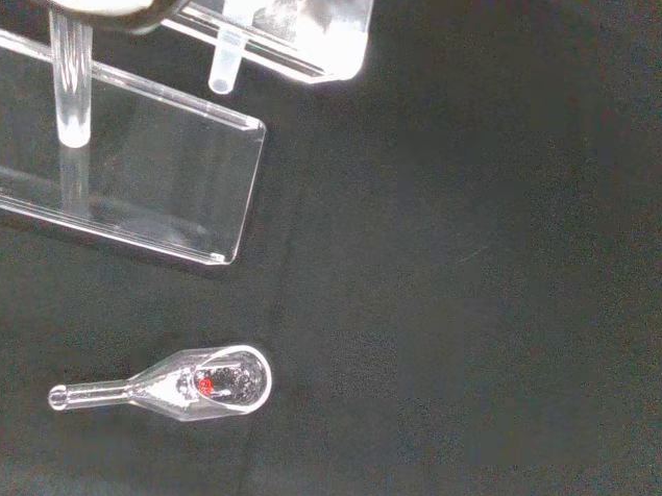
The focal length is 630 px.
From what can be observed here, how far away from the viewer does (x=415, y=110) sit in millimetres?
449

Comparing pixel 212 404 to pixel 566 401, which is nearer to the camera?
pixel 212 404

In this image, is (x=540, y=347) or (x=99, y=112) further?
(x=540, y=347)

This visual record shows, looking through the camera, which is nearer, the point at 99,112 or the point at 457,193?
the point at 99,112

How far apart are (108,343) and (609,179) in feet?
1.264

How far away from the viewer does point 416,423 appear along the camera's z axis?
382 millimetres

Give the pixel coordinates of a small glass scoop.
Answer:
[185,386]

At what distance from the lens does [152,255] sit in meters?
0.354

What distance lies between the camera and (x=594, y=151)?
1.648 feet

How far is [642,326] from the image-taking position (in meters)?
0.468

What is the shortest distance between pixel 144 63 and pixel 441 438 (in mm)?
288

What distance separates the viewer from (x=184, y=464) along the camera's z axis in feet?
1.081

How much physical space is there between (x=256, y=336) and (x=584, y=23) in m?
0.393

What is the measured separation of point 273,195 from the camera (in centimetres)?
39.1

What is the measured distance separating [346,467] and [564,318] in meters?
0.191

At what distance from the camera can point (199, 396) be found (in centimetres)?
33.1

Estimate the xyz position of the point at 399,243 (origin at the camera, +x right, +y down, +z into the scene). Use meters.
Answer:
(0.045, -0.003, 0.414)

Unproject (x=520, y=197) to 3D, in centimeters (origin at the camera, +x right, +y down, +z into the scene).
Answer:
(13.7, -3.7, 46.2)
